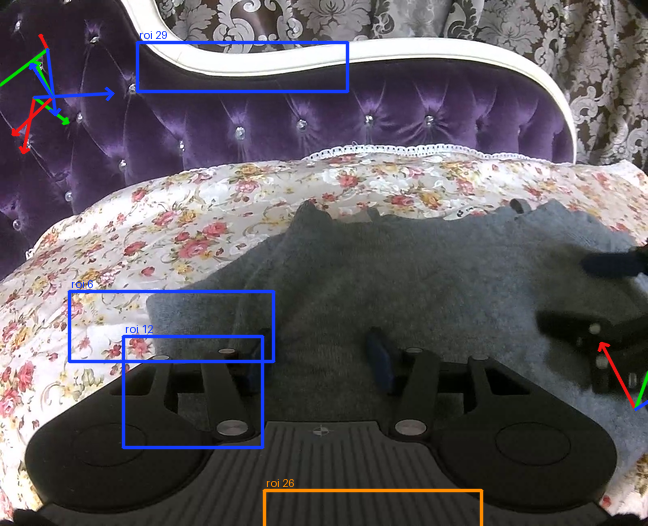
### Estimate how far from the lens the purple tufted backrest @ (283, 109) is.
roughly 384 millimetres

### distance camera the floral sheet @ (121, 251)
roughly 244 millimetres

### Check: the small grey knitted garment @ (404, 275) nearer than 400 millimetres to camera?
yes

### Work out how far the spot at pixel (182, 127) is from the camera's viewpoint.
roughly 367 millimetres

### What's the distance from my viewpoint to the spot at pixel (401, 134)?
roughly 399 millimetres

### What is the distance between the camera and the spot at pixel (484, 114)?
roughly 387 millimetres

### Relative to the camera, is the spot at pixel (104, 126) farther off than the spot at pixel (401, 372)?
yes

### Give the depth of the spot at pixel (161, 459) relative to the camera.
roughly 47 millimetres

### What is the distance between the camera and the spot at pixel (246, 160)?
roughly 409 millimetres

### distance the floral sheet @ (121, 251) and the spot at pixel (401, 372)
roughly 267 millimetres

